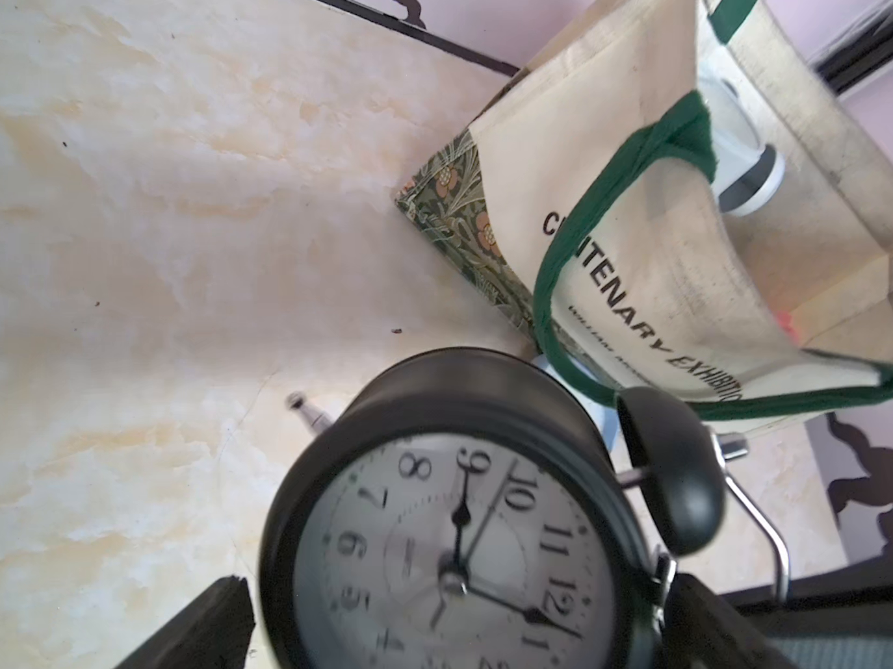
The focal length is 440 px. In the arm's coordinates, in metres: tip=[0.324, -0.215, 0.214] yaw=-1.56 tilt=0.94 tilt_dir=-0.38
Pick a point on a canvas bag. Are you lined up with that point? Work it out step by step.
Canvas bag: pixel (563, 199)
Where the gripper would land if lowered straight down: (297, 564)
Offset right in the image: about 0.102 m
Offset up in the image: about 0.183 m
Image right, in the arm's axes = (cos(yaw), sin(yaw)) = (cos(-1.56), sin(-1.56)) = (0.011, -1.000)
Image up, in the arm's axes = (-sin(yaw), cos(yaw)) = (1.000, 0.011)
Move = offset right * image right + offset up * image up = 0.102 * (0.011, -1.000) + 0.183 * (1.000, 0.011) = (0.184, -0.100) m
New position = tip + move = (0.324, -0.215) + (0.184, -0.100) = (0.508, -0.315) m
Length of the move = sqrt(0.184^2 + (-0.100)^2) = 0.209 m
Lined up (within 0.02 m)? 0.209 >= 0.02, so no
